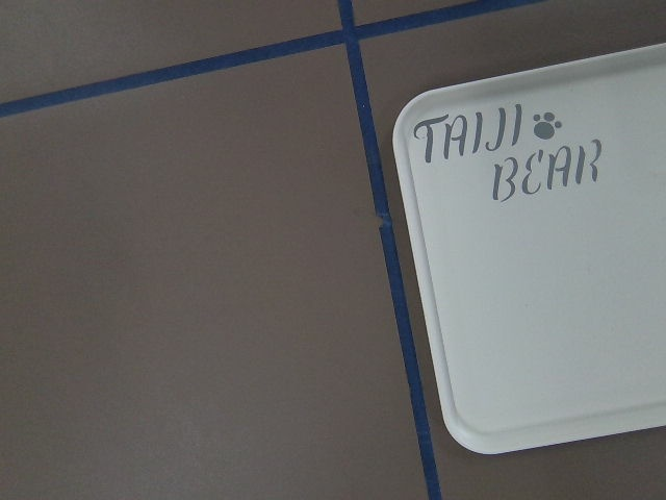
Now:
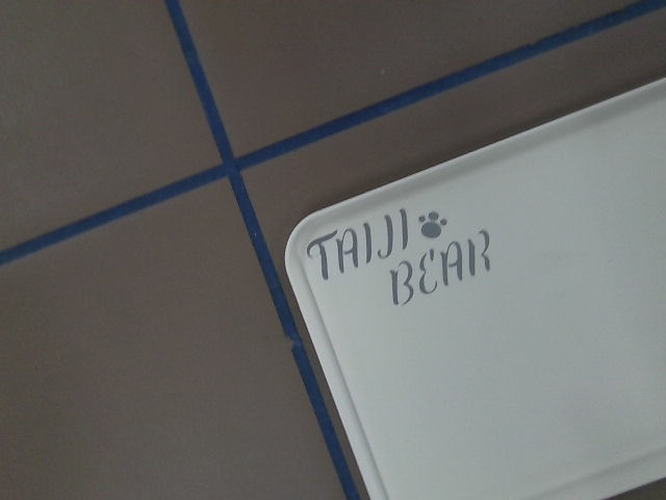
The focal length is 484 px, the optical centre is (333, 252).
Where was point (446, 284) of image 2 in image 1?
[550, 188]
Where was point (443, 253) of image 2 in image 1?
[552, 156]
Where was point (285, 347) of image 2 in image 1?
[374, 224]
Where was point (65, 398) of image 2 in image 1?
[141, 243]
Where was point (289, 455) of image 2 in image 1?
[358, 337]
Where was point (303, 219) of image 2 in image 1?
[416, 97]
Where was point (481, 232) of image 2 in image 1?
[594, 141]
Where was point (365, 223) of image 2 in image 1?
[478, 112]
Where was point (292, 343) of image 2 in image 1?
[382, 221]
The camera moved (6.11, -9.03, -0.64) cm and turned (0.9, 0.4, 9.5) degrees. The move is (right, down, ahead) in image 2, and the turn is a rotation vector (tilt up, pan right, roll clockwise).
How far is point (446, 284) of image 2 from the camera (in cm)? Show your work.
Match in image 1: (550, 188)
Lens distortion: small
Without the rotation = (550, 188) rotated by (-0.9, -0.4, -9.5) degrees = (533, 161)
Shift in y = 161 - 284 = -123 px
Pixels from centre = 161 - 252 = -91 px
Depth = (focal length · move down - pixels from centre · move ahead) / shift = (484 · (-9.03) - (-91) · (-0.64)) / (-123) = (-4370.52 - 58.24) / (-123) = -4428.76 / (-123) = 36.0 cm
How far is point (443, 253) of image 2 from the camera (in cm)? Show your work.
Match in image 1: (552, 156)
Lens distortion: small
Without the rotation = (552, 156) rotated by (-0.9, -0.4, -9.5) degrees = (529, 130)
Shift in y = 130 - 253 = -123 px
Pixels from centre = 130 - 252 = -122 px
Depth = (focal length · move down - pixels from centre · move ahead) / shift = (484 · (-9.03) - (-122) · (-0.64)) / (-123) = (-4370.52 - 78.08) / (-123) = -4448.6 / (-123) = 36.2 cm
